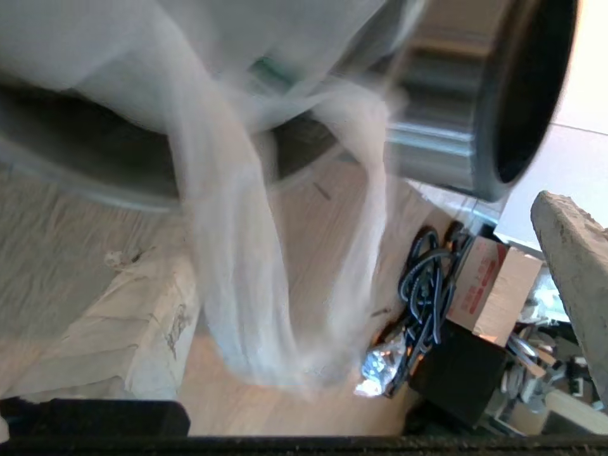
Operator: distance from camera to pixel (581, 123) in millimetres?
Robot: 1022
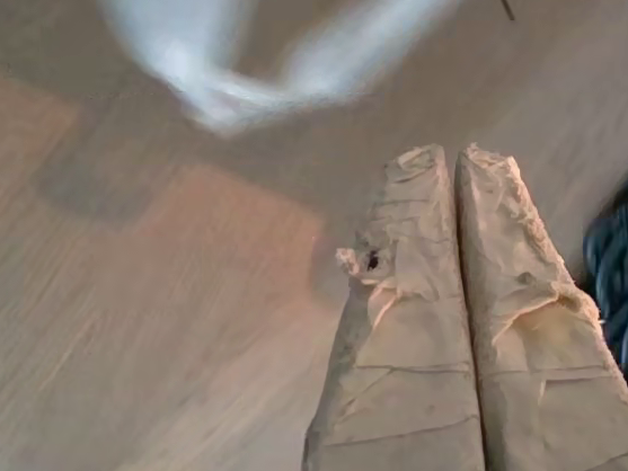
Operator: distance from camera to pixel (45, 181) in millimetres?
Robot: 545
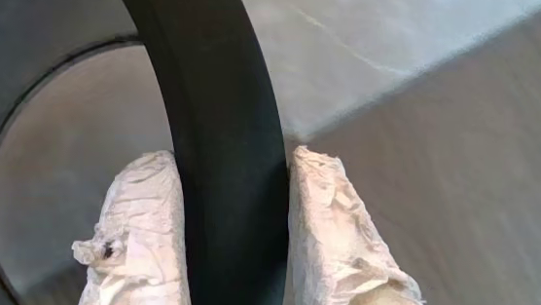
Operator: distance from camera to pixel (500, 107) in millimetres?
Robot: 619
